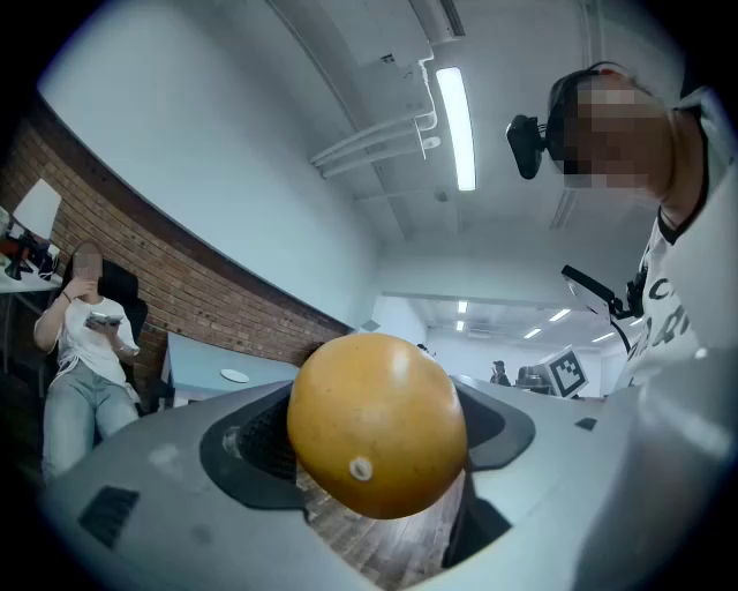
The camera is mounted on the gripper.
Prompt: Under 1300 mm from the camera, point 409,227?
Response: No.

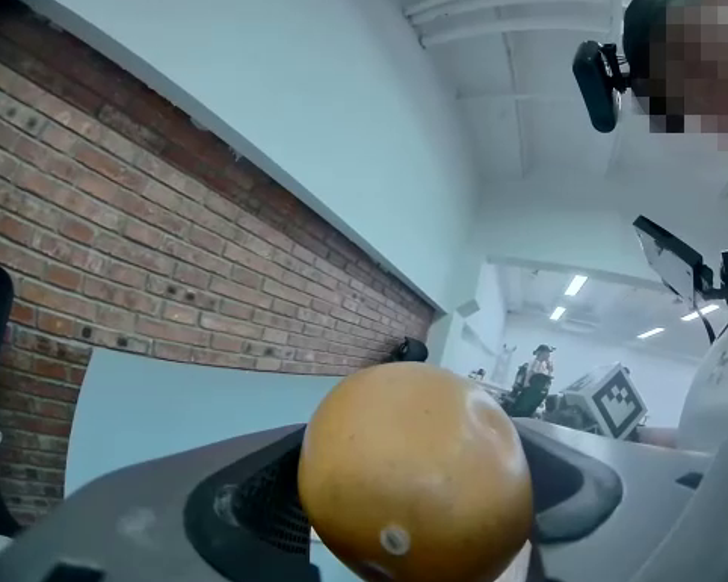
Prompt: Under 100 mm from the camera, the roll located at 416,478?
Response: Yes.

